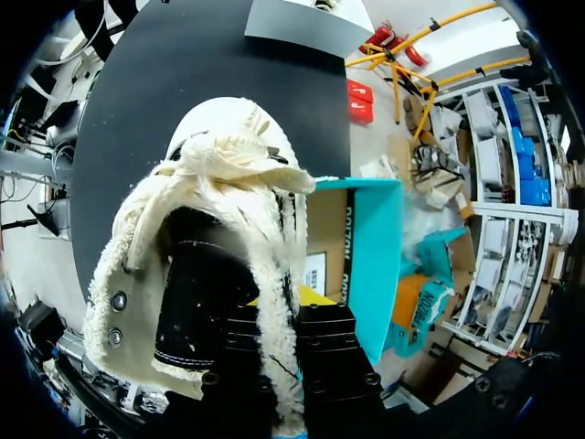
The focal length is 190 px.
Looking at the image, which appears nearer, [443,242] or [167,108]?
[167,108]

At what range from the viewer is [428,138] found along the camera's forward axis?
1477mm

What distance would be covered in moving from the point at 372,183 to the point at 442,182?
1.37m

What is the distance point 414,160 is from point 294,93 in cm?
144.3

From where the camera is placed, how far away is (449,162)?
120.7cm

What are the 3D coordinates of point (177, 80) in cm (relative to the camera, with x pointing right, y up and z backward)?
(-24.8, 29.2, -27.9)

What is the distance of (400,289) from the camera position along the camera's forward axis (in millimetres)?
1144

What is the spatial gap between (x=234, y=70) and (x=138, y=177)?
0.30 m

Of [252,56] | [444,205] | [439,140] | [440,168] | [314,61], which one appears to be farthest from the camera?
[439,140]

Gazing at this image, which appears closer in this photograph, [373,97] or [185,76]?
[185,76]

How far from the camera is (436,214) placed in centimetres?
134.3

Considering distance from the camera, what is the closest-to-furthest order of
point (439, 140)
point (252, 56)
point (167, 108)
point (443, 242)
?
1. point (167, 108)
2. point (252, 56)
3. point (443, 242)
4. point (439, 140)

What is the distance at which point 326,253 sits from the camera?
417 millimetres

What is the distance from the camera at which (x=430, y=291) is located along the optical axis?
93.7 centimetres

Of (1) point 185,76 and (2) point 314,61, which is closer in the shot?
(1) point 185,76

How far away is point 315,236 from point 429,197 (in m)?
1.39

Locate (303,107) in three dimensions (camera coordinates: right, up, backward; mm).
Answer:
(22, 243, -377)

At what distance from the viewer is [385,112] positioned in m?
1.39

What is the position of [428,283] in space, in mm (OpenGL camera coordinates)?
(905, -440, -1015)

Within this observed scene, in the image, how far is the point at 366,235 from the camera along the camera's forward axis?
0.37 metres

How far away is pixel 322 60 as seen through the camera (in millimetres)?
382

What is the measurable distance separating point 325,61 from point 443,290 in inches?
52.34

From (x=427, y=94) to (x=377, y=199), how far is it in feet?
7.35
